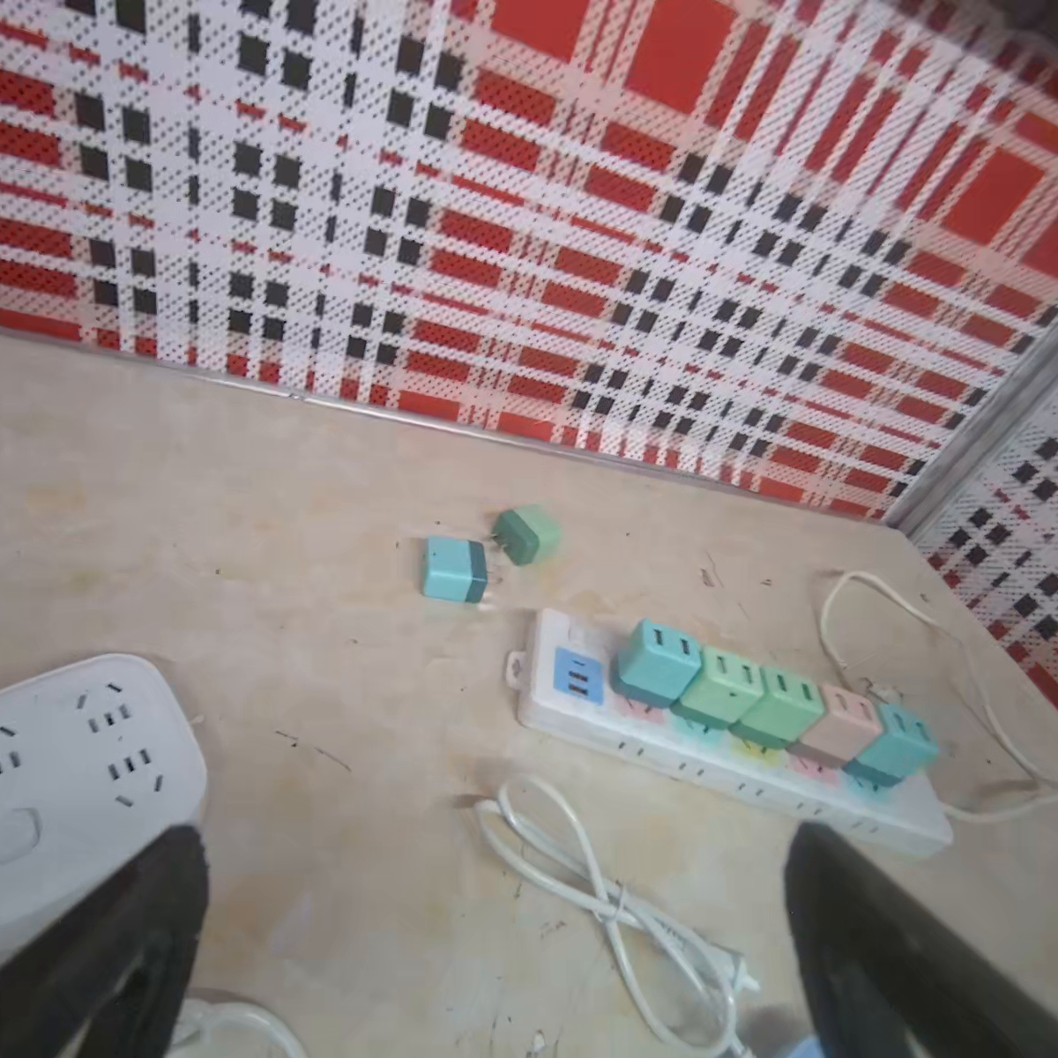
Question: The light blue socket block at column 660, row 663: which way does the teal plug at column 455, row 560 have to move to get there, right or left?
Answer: right

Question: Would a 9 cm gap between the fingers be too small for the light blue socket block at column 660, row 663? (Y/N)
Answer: N

